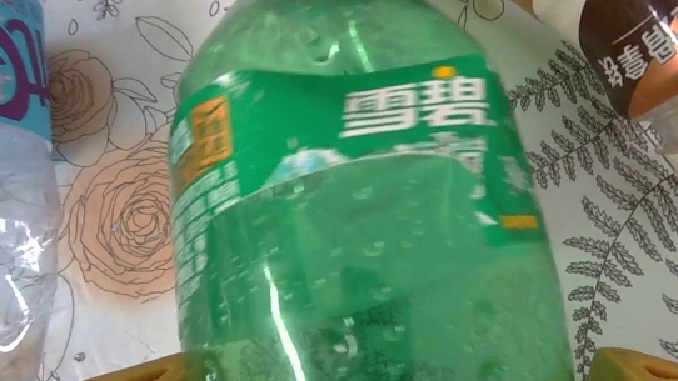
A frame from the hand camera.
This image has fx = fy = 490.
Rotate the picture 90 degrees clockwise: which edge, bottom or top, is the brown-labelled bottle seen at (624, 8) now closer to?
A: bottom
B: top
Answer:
A
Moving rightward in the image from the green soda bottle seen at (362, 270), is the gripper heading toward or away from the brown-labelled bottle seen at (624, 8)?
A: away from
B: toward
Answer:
B
